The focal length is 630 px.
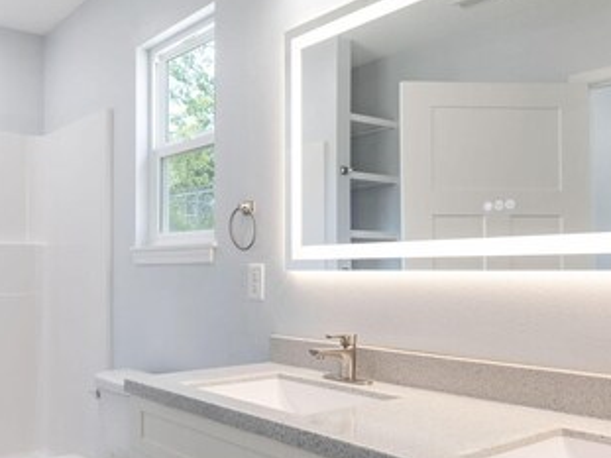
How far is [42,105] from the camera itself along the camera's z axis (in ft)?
11.1

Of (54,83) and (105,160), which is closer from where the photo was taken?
(105,160)

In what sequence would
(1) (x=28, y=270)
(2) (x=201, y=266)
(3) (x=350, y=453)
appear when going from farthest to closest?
(1) (x=28, y=270) > (2) (x=201, y=266) > (3) (x=350, y=453)

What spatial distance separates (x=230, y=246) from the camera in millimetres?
2147

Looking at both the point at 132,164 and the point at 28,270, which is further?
the point at 28,270

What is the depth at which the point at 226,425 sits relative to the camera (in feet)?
4.13

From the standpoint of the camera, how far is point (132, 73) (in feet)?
8.83

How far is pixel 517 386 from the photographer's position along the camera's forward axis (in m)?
1.43

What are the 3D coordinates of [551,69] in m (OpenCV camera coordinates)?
(0.51, -0.34, 1.52)

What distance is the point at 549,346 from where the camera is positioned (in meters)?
1.42

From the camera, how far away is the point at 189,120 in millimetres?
2592

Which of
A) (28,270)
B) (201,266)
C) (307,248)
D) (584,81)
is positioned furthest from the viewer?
(28,270)

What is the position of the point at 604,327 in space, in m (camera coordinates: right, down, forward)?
(0.56, 0.19, 1.36)

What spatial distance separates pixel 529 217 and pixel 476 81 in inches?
14.1

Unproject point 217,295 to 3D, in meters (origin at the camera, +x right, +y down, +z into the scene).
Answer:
(-0.31, 0.23, 2.19)

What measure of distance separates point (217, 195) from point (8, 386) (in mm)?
1831

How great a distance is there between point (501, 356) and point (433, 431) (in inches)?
16.4

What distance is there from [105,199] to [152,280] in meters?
0.52

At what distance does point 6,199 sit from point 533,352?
2764 mm

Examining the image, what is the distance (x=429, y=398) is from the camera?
1.49 metres

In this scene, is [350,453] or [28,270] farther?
[28,270]

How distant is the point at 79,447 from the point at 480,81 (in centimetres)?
240

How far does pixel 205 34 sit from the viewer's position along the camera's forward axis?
249 cm
